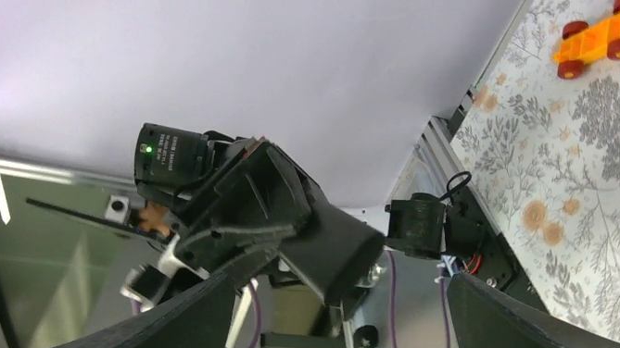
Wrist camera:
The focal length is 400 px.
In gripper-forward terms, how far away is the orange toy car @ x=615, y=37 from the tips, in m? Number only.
0.338
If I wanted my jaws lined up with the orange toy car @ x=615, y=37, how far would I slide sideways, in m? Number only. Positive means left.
-0.287
